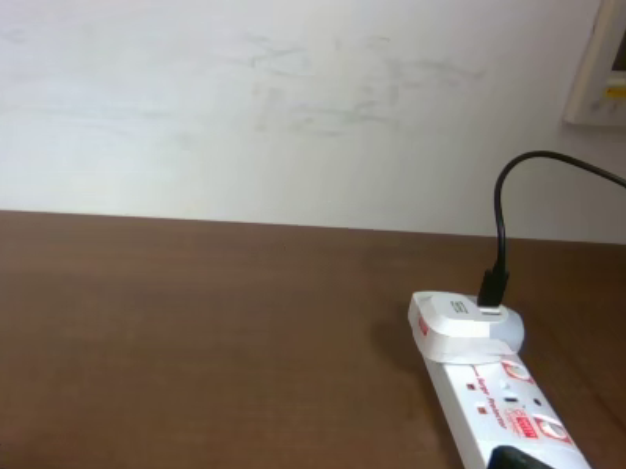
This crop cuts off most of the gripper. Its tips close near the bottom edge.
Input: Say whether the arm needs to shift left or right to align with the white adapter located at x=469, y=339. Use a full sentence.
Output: Horizontally, the white adapter located at x=469, y=339 is offset from the gripper to the right.
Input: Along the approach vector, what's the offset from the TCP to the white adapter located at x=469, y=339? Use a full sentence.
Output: Moving straight along its axis, the tool tip reaches the level of the white adapter located at x=469, y=339 after 8.9 in.
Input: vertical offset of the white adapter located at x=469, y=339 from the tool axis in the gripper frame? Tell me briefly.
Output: The gripper should go 4.3 in down.
